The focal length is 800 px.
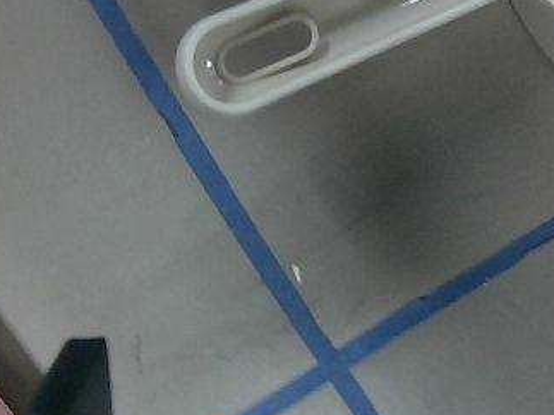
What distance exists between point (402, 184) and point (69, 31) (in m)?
0.15

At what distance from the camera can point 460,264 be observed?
355 millimetres

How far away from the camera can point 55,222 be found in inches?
13.49

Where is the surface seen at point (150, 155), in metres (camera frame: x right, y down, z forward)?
(-0.054, -0.022, 0.340)

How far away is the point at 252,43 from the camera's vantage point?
10.38 inches

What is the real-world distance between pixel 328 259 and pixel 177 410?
95mm

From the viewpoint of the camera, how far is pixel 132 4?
32.8 centimetres

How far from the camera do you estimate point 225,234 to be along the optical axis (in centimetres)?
34.7

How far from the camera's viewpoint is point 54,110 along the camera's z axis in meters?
0.33

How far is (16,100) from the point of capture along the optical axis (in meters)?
0.33

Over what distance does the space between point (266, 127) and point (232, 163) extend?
2.1 centimetres

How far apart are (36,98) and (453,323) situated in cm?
20.5

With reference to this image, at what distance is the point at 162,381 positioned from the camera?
35.7cm

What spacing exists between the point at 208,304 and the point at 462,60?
0.15 m

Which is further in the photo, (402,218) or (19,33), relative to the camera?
(402,218)

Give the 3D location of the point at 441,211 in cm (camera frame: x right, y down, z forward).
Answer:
(7.2, 0.2, 35.0)

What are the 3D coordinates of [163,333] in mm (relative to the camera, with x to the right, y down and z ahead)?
(-49, 55, 353)

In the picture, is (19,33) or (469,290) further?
(469,290)

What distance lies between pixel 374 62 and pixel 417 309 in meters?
0.11

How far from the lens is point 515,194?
0.35 m
